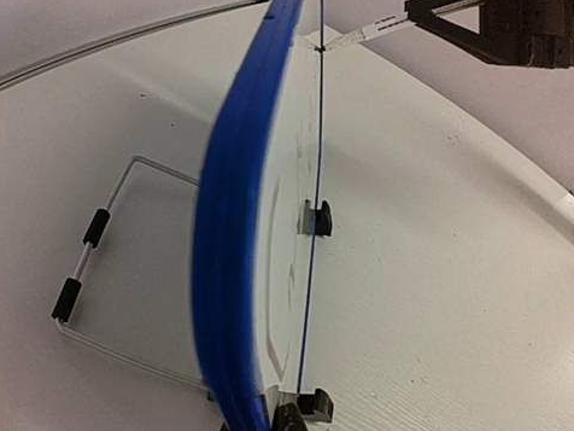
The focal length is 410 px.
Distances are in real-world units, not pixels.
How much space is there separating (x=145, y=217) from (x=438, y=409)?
0.869ft

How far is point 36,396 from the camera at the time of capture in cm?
18.7

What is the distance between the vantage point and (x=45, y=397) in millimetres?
189

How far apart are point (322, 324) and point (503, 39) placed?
23.3cm

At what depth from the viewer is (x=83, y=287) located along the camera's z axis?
243mm

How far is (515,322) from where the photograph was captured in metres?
0.364

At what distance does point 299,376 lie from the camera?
0.254 metres

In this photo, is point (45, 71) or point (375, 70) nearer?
point (45, 71)

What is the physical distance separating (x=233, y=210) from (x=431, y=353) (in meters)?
0.307

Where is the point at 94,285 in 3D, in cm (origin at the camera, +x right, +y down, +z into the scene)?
(-12.6, 4.7, 24.7)

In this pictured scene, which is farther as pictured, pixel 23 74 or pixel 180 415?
pixel 23 74

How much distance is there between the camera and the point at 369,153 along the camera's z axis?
0.464 m

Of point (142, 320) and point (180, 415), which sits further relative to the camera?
point (142, 320)

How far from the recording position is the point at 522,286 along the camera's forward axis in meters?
0.406

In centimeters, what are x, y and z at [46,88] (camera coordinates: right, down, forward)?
(-24.2, -12.8, 35.2)

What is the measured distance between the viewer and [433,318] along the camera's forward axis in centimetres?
33.0

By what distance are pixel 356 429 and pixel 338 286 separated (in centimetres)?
11.2

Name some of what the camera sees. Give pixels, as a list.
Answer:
- wire prop (98, 227)
